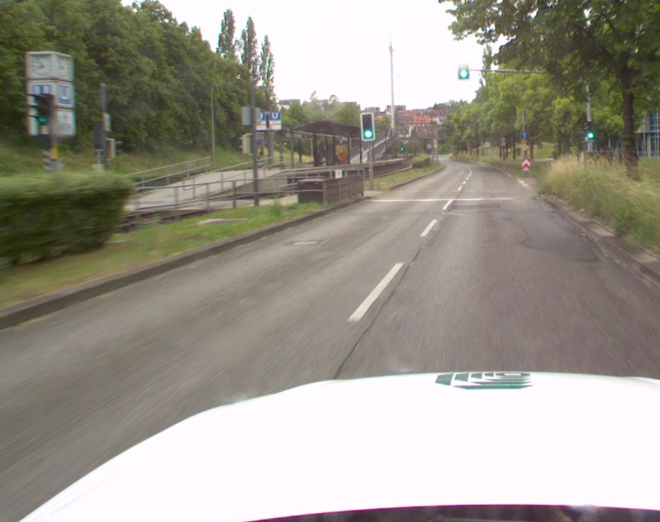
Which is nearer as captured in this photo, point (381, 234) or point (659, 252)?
point (659, 252)

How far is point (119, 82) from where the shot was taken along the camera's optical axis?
5833 cm

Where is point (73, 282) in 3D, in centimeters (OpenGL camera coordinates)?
(-295, -17, -816)

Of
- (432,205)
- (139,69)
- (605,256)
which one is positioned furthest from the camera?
(139,69)

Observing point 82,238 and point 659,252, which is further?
point 82,238

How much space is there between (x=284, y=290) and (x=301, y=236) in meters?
5.29

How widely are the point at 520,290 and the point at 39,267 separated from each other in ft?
22.7

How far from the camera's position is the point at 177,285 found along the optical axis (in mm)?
8177

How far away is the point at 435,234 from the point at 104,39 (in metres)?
56.8

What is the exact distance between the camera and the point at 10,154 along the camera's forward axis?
45.3 meters

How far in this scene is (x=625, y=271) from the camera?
7203 millimetres

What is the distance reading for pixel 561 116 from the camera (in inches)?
1276

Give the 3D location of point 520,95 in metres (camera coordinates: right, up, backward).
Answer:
(12.91, 10.90, -36.91)

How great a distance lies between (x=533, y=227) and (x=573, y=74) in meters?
5.82

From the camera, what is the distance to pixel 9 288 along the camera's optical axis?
7.95 meters

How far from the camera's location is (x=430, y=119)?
60103mm

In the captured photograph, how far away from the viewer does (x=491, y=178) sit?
3572cm

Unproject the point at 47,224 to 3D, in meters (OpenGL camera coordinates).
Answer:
(-3.98, 0.62, -9.90)

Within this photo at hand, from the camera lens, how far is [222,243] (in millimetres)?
11168

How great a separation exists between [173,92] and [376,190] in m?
50.8

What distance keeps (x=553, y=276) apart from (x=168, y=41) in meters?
71.6

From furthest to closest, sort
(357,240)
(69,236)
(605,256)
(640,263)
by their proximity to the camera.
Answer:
(357,240) > (69,236) > (605,256) > (640,263)

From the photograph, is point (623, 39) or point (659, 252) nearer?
point (659, 252)
